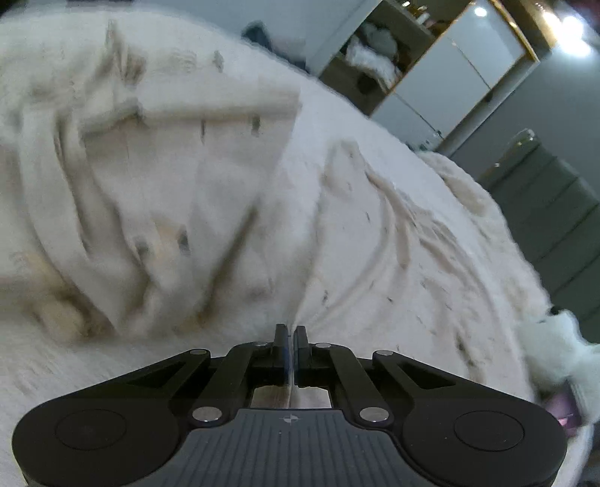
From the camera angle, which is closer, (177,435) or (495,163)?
(177,435)

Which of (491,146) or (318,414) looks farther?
(491,146)

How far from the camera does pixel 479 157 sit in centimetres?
148.4

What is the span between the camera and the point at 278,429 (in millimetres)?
56

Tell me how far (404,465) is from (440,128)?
84.43 inches

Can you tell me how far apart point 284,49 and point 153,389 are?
2072 millimetres

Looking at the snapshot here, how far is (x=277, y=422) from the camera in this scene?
0.058m

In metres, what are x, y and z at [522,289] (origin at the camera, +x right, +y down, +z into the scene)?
(0.760, 0.066, 0.699)

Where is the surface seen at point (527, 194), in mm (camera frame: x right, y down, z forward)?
(1233, -393, 1047)

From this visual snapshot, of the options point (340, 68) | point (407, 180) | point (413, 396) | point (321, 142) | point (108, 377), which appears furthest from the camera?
point (340, 68)

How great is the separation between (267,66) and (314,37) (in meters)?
1.247

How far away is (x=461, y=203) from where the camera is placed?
1.003 meters

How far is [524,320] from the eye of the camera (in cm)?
53.9

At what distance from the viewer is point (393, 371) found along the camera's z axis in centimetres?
7.9

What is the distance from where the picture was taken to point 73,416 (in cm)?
4.8

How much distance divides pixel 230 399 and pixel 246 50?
1.000 metres

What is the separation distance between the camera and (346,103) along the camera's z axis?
35.90 inches

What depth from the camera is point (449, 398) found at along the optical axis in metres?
0.060

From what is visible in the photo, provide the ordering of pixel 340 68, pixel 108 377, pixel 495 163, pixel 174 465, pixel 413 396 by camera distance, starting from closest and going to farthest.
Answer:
pixel 174 465
pixel 413 396
pixel 108 377
pixel 495 163
pixel 340 68

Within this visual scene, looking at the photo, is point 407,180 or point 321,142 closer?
point 321,142

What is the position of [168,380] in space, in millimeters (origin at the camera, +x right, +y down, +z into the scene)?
(-39, 35, 78)

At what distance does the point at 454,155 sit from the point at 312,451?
2.236 m

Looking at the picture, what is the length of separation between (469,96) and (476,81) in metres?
0.142
